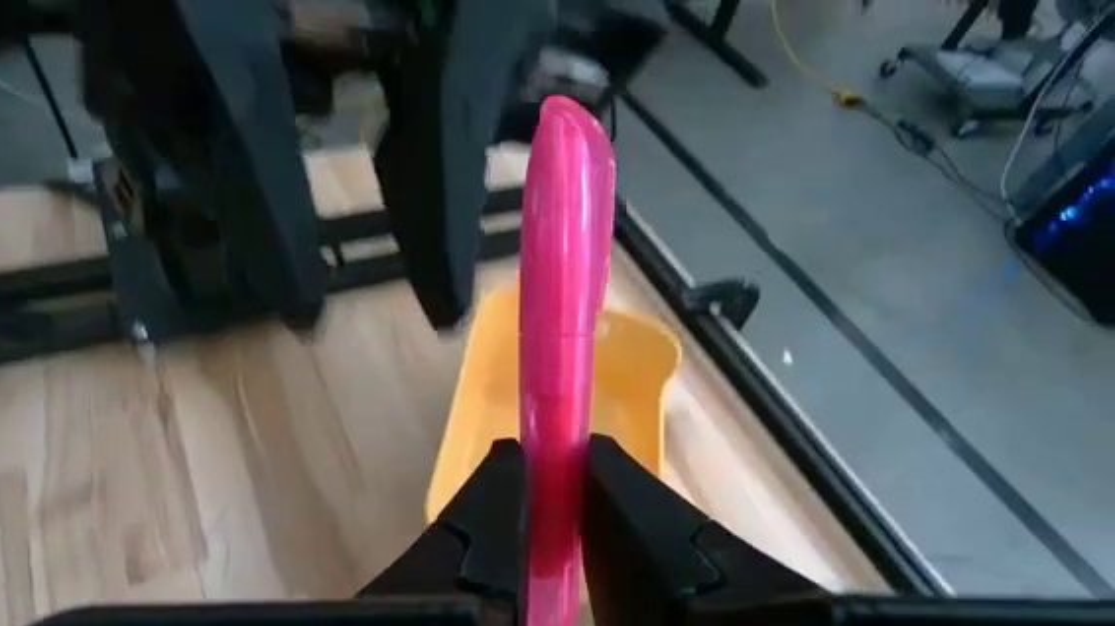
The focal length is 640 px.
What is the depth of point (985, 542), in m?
1.52
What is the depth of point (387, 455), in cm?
43.7
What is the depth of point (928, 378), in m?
1.84
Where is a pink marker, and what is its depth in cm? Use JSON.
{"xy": [564, 317], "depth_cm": 9.9}
